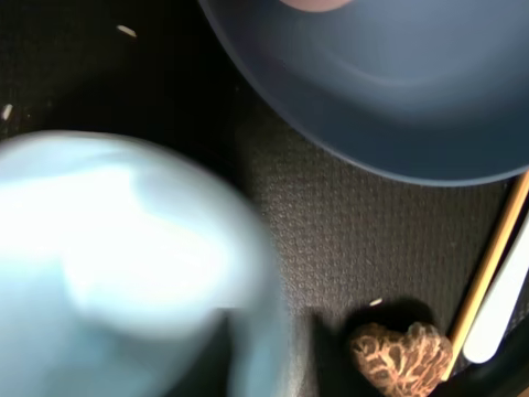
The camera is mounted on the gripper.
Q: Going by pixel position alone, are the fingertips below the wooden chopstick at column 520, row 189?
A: yes
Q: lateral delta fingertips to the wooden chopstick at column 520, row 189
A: 13.2 centimetres right
